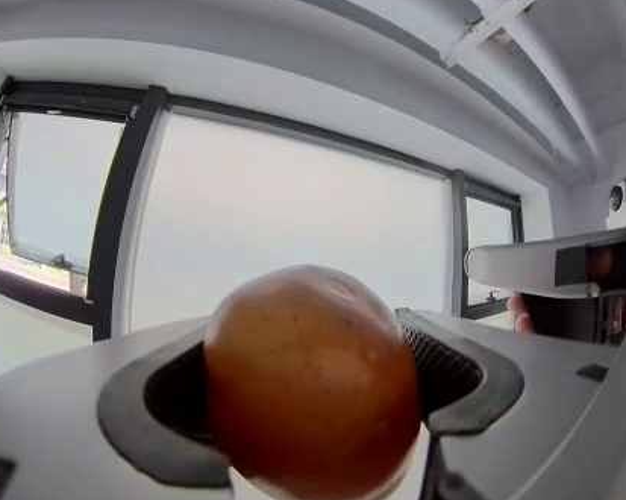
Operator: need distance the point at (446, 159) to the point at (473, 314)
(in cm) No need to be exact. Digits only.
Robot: 95
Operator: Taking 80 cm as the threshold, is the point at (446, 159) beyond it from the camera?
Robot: yes
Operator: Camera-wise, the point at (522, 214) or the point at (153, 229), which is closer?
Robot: point at (153, 229)
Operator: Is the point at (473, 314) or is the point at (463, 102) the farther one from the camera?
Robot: point at (473, 314)
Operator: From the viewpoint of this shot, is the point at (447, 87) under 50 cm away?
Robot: no
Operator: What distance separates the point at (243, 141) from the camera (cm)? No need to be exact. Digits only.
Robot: 86
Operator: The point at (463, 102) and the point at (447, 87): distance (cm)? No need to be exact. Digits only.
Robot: 15
